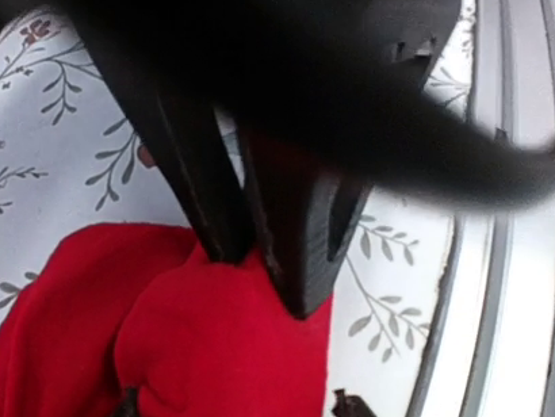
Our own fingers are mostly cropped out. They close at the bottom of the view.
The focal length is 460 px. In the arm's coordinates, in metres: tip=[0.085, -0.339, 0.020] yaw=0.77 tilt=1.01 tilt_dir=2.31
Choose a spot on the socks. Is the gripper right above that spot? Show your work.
Socks: at (218, 360)
Going straight down, the gripper lands at: (242, 410)
Offset right in the image ≈ -0.005 m
Offset up in the image ≈ 0.008 m
Image right, in the arm's axes = (cos(yaw), sin(yaw)) = (cos(0.77), sin(0.77)) = (0.718, 0.696)
Image up, in the arm's axes = (-sin(yaw), cos(yaw)) = (-0.696, 0.718)
Move = offset right · image right + offset up · image up = -0.005 · (0.718, 0.696) + 0.008 · (-0.696, 0.718) = (-0.009, 0.002) m
Goal = tip + move = (0.085, -0.339) + (-0.009, 0.002) = (0.076, -0.337) m
Distance to move = √((-0.009)² + 0.002²) = 0.009 m
Lined up (within 0.02 m)? 0.009 < 0.02, so yes
